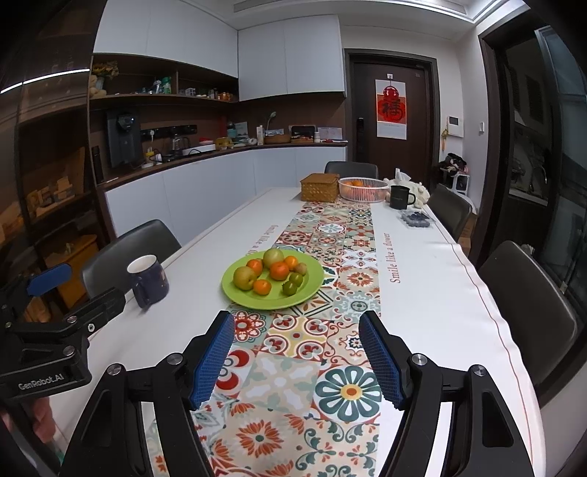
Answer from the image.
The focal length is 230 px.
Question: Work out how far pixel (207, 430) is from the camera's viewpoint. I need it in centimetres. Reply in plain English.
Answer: Along the camera's viewing axis, pixel (207, 430) is 20.7 centimetres out.

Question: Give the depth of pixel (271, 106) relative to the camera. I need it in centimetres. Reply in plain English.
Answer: Along the camera's viewing axis, pixel (271, 106) is 203.8 centimetres out.

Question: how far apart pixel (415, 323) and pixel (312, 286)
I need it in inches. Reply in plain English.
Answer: The estimated distance from pixel (312, 286) to pixel (415, 323) is 8.6 inches.

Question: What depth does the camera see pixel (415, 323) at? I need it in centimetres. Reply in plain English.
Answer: The distance between the lens and pixel (415, 323) is 36.0 centimetres.

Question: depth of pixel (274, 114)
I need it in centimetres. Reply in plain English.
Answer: Looking through the camera, pixel (274, 114) is about 204.2 centimetres away.

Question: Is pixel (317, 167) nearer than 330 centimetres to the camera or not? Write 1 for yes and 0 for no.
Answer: 1

